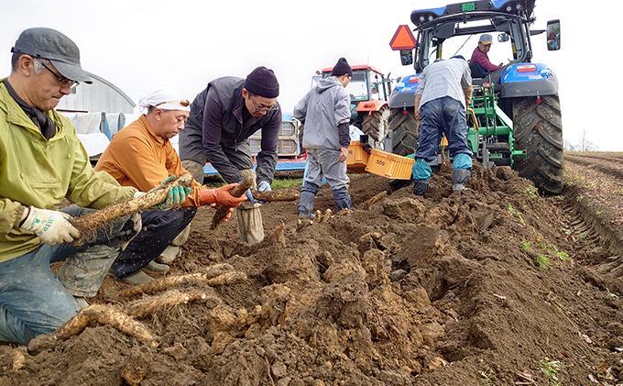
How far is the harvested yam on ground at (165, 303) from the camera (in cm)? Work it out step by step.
Endpoints: (126, 313), (202, 292)
Physical size ~ 35.1 cm
Apparent size = sqrt((202 - 126)**2 + (313 - 292)**2) = 79 px
Focal length ~ 490 px
Distance from the camera = focal length * physical size / apparent size = 490 * 35.1 / 79 = 217.7 cm
